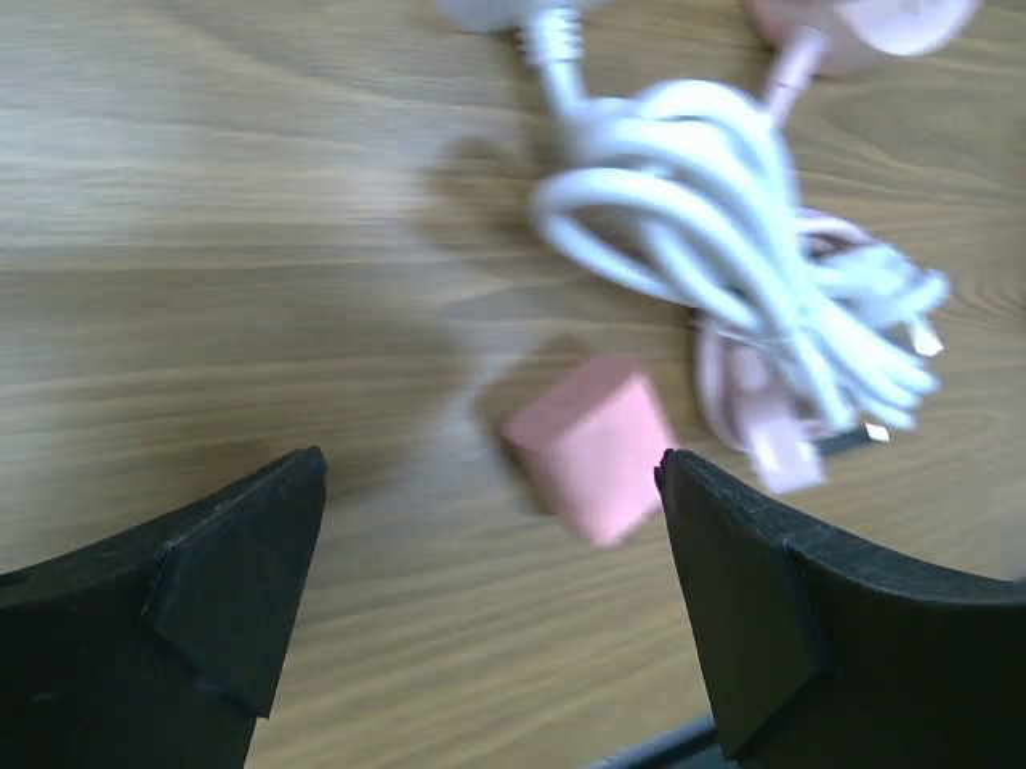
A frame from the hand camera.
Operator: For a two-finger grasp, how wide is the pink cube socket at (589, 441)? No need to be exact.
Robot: 4 cm.
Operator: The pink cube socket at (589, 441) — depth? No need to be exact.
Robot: 17 cm.
